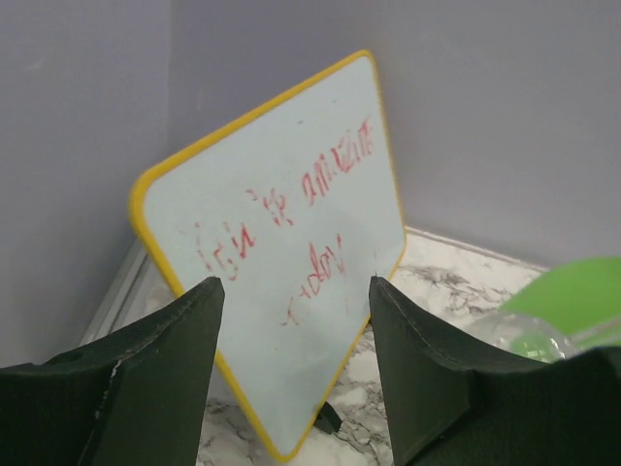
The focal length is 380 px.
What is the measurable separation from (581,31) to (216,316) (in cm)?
48.8

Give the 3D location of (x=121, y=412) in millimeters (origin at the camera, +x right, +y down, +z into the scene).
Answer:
(-36, 32, 70)

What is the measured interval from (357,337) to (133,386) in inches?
15.13

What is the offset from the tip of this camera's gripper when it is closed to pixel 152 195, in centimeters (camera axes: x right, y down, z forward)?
(-8.3, -4.2, 6.1)

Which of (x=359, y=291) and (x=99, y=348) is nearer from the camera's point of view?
(x=99, y=348)

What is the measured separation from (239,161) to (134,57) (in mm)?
195

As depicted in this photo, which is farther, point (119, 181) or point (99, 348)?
point (119, 181)

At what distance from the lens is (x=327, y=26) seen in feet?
1.391

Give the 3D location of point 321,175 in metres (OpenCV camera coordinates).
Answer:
(0.007, -0.058, 0.356)

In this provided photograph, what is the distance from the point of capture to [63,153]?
0.280 metres

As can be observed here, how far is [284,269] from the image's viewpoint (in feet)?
1.038

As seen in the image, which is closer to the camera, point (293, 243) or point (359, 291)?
point (293, 243)

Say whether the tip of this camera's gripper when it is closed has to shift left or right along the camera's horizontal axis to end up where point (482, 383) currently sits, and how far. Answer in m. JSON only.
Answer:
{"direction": "right", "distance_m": 0.029}

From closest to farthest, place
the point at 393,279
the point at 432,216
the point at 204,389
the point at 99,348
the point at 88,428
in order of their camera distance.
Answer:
the point at 88,428 → the point at 99,348 → the point at 204,389 → the point at 393,279 → the point at 432,216

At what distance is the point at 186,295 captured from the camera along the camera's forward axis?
0.123m

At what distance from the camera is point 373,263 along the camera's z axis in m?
0.467

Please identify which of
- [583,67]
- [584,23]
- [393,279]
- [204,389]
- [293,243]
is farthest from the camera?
[393,279]

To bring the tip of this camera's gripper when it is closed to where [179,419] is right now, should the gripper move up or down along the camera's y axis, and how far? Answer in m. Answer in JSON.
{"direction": "down", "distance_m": 0.029}

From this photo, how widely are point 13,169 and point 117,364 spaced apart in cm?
22.6

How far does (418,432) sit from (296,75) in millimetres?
459

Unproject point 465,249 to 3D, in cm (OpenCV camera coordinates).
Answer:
(25.8, 1.9, 64.7)

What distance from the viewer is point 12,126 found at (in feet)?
0.717

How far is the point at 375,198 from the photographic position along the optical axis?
1.505ft

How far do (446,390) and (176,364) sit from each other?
0.220 ft

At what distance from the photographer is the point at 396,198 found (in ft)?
1.695

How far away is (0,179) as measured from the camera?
221mm

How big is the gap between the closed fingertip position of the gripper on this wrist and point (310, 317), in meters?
0.212
